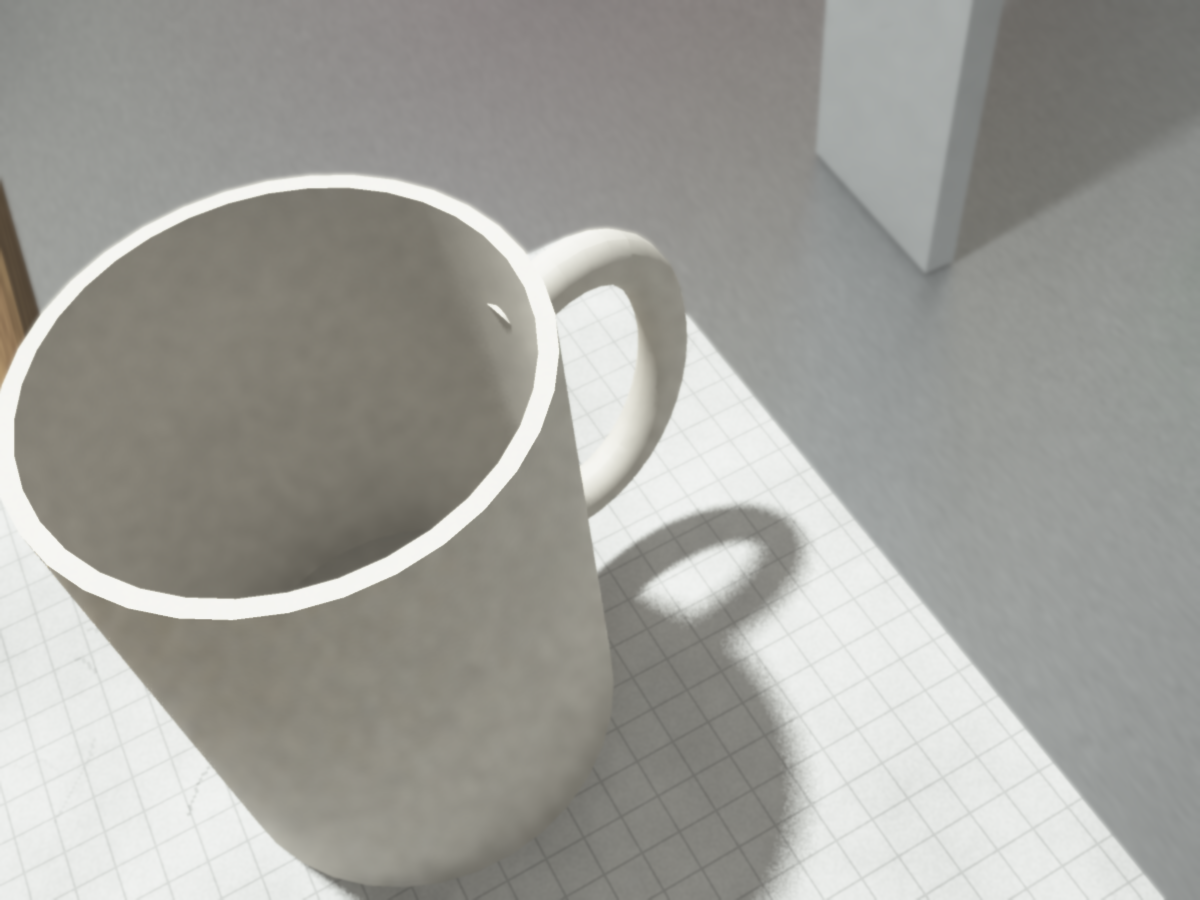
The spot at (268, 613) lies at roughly 16.6 centimeters from the camera.
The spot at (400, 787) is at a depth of 21.4 centimeters.
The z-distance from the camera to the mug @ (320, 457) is 26.8 centimeters.
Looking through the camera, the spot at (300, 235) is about 22.1 centimeters away.
